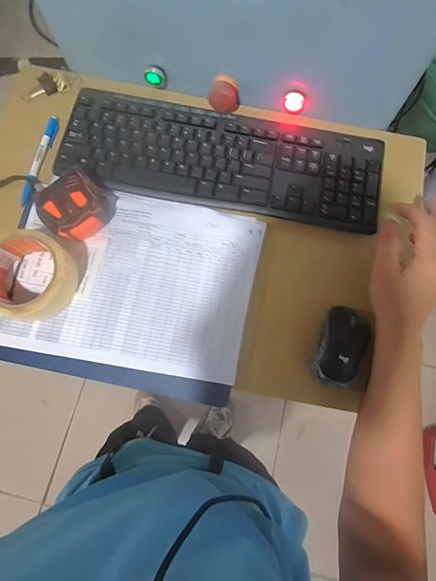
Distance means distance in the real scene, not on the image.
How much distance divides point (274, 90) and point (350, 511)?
1.724 ft

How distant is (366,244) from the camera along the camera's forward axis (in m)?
0.434

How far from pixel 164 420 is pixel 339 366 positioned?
2.600ft

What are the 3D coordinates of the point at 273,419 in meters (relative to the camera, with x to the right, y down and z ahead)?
(0.233, 0.530, 1.483)

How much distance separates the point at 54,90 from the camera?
50.2 cm

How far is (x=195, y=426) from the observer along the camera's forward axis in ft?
4.703

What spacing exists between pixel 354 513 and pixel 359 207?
355mm

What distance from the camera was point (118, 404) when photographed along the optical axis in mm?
1484

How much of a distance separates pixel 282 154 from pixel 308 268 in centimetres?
15.7

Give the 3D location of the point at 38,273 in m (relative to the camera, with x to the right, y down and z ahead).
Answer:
(-0.223, -0.022, 0.445)

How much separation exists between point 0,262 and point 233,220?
287 millimetres

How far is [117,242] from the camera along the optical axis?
44.8cm

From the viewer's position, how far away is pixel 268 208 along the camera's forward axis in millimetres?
456

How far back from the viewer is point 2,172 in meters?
0.489

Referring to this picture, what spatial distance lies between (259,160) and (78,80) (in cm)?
29.1

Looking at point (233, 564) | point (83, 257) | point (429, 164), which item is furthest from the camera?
point (429, 164)

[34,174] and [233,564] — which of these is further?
[34,174]

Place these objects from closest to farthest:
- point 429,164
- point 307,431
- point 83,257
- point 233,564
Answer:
point 233,564
point 83,257
point 307,431
point 429,164

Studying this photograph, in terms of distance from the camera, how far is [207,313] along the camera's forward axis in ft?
1.423

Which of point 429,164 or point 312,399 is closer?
point 312,399

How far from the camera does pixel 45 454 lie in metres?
1.441

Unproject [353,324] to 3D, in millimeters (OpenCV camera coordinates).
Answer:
(159, 39, 410)

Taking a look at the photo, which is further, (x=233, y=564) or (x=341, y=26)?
(x=341, y=26)
